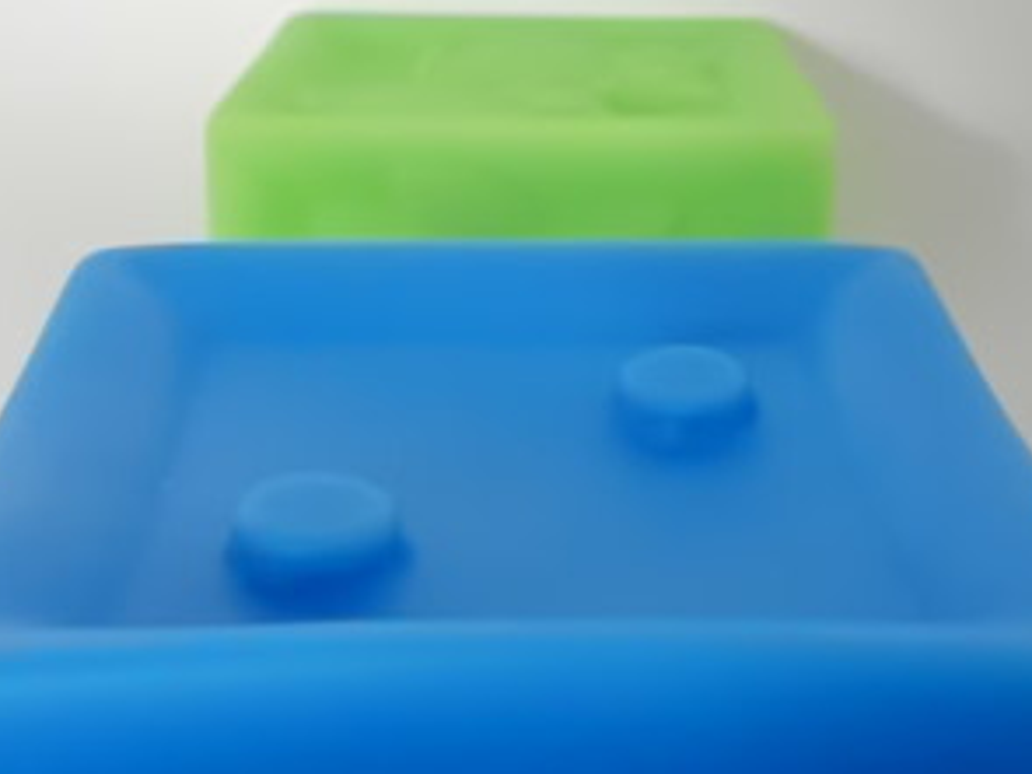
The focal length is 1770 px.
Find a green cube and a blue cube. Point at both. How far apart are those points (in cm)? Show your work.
Green cube: at (372, 120), depth ≈ 15.0 cm
Blue cube: at (435, 663), depth ≈ 7.0 cm
Difference in the image plane ≈ 2.9 cm
Depth difference = 15.0 - 7.0 = 8.0 cm
Straight-line distance = sqrt(difference in the image plane^2 + depth difference^2) = sqrt(2.9^2 + 8.0^2) = 8.5 cm
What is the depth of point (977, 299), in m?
0.21
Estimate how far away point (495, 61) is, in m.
0.17
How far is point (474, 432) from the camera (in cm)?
9.2
